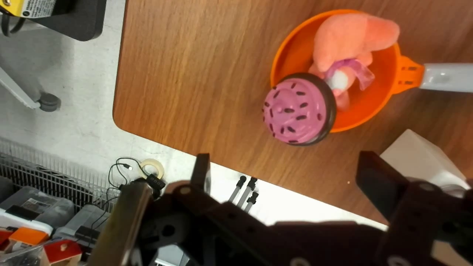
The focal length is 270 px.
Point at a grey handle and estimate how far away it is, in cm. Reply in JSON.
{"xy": [447, 77], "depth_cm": 17.6}
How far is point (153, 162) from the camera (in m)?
1.237
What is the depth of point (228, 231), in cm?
8.3
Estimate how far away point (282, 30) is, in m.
0.211
